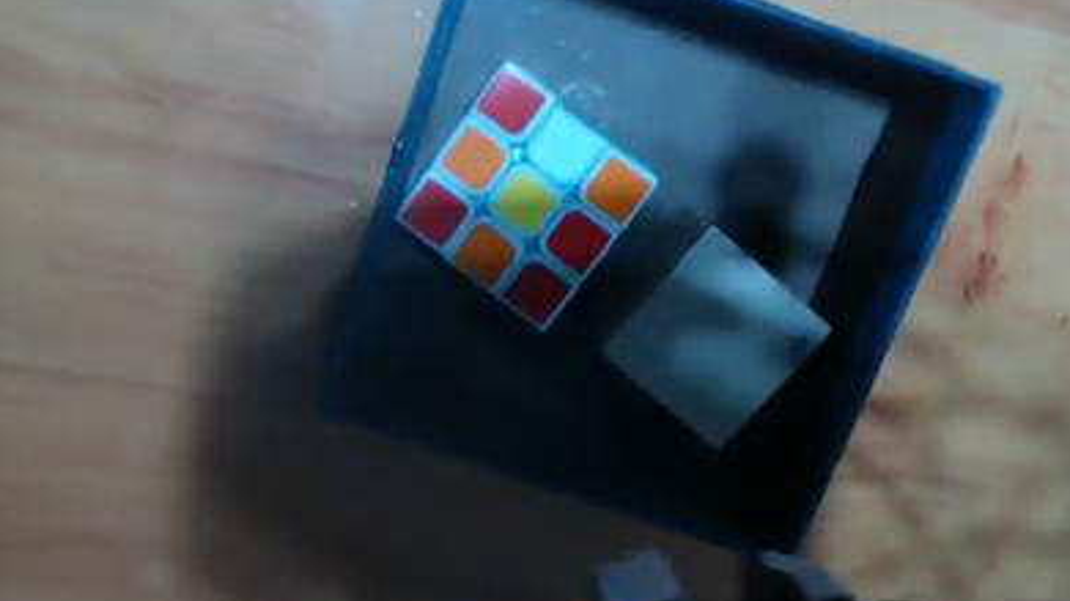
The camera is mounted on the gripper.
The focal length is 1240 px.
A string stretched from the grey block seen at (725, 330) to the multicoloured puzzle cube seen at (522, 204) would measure 7.2 cm.
